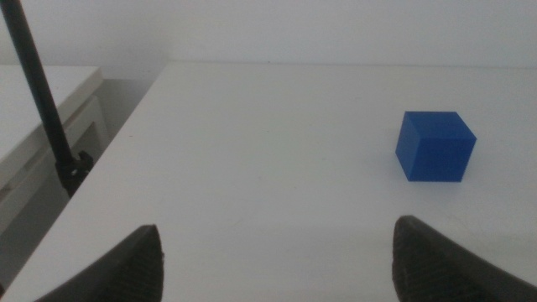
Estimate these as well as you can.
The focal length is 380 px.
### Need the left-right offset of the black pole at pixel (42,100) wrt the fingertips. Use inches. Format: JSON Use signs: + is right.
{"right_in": -9.8}

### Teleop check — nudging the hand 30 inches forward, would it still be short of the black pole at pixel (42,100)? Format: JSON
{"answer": false}

